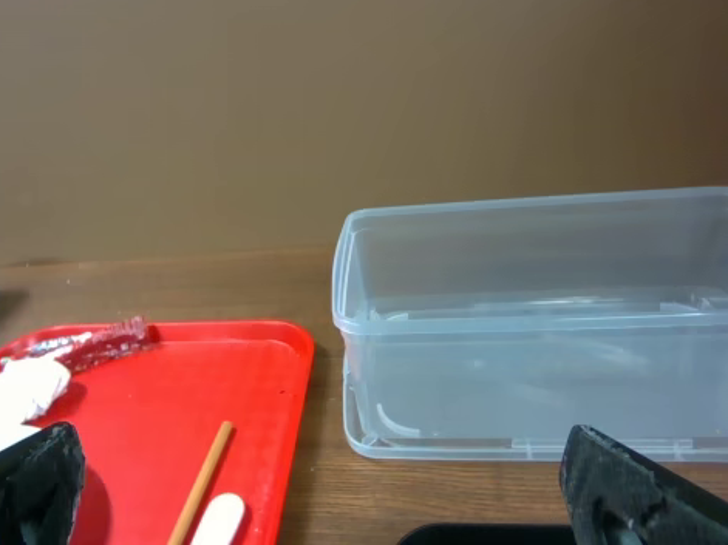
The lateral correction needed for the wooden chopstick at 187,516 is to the left.
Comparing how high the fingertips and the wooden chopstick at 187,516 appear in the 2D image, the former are higher.
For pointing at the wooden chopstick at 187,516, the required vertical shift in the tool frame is down.
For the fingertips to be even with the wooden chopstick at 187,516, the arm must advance 0.131 metres.
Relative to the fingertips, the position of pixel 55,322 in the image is higher.
